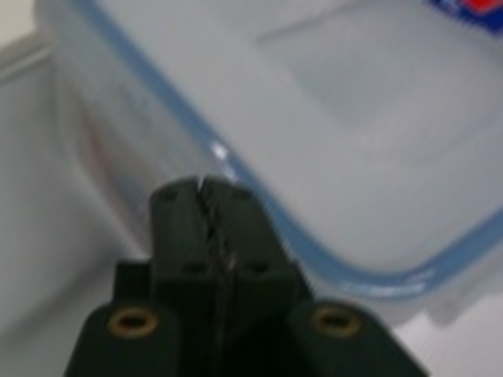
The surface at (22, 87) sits 7.7 inches from the camera.
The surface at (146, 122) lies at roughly 5.6 inches from the camera.
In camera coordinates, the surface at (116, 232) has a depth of 6.7 inches.
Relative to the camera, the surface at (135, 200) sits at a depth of 6.3 inches.
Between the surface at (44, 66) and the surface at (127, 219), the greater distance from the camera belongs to the surface at (44, 66).
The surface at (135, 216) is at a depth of 6.4 inches.
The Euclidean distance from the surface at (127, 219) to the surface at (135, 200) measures 0.4 inches.
